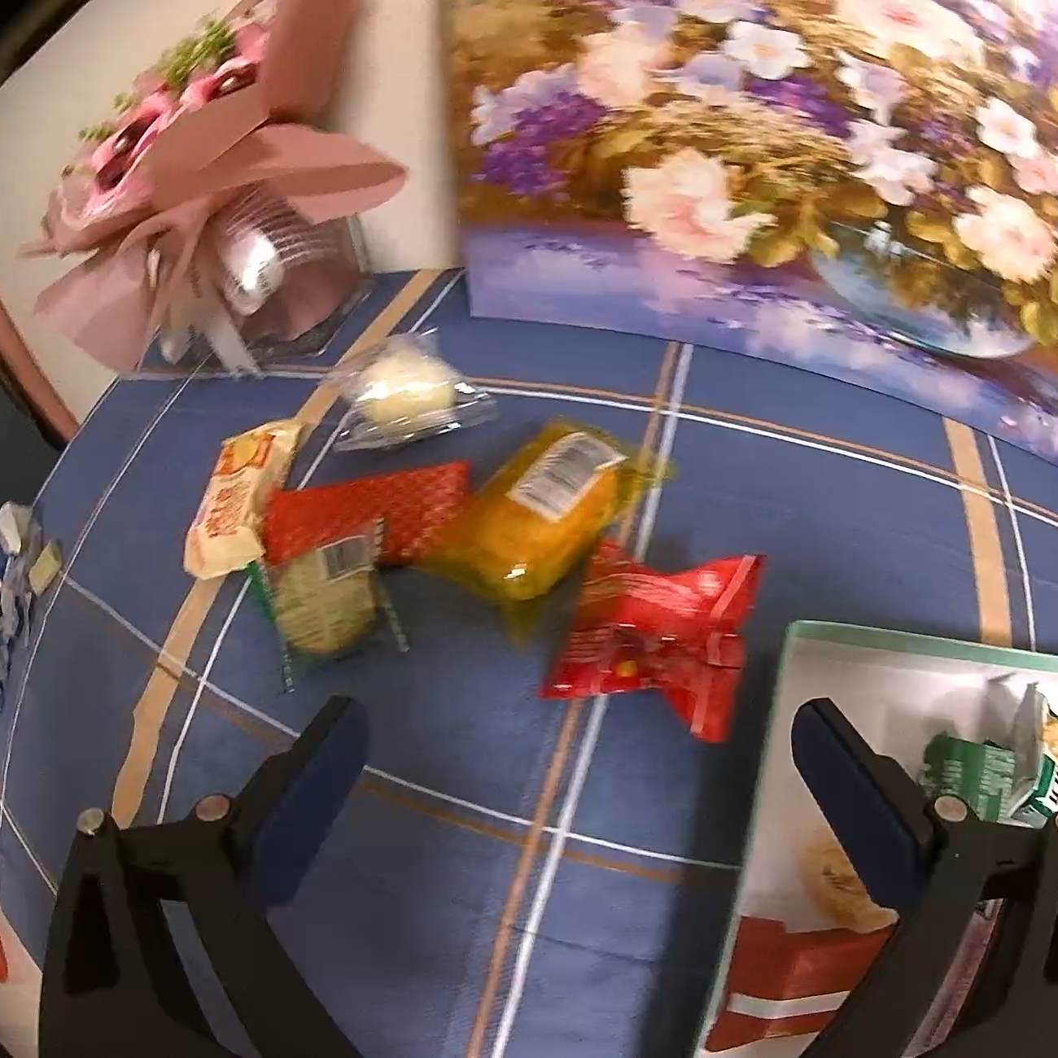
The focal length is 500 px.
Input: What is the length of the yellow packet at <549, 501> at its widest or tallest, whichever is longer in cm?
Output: 8.9
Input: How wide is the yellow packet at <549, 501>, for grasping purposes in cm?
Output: 5.1
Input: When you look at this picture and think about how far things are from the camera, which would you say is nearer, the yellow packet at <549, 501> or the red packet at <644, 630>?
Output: red packet
